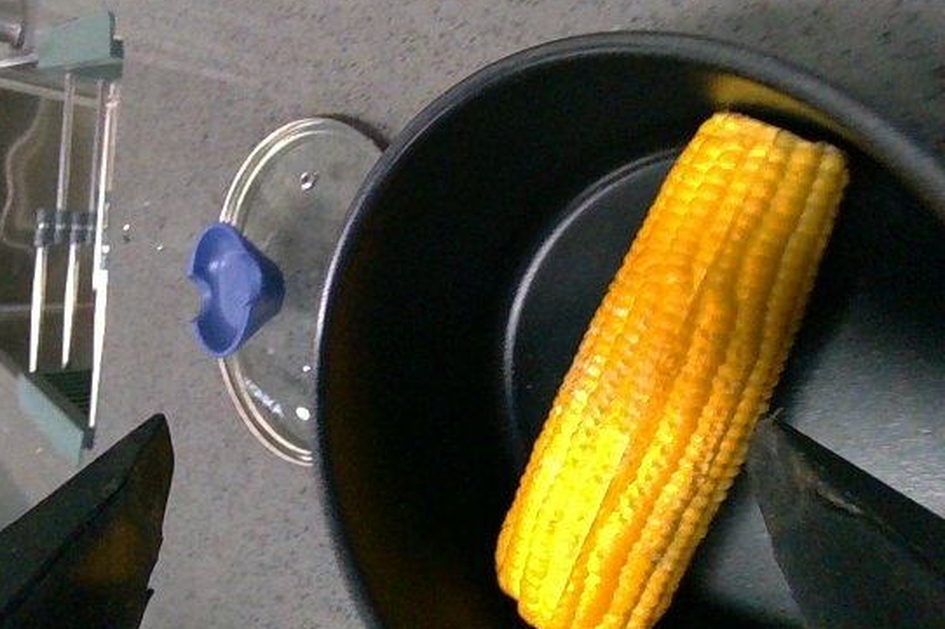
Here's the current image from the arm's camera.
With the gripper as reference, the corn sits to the right.
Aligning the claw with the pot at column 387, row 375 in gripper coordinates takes 0.8 centimetres left and 7.5 centimetres down.
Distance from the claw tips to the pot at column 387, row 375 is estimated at 13.2 centimetres.
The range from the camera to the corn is 17.4 centimetres.
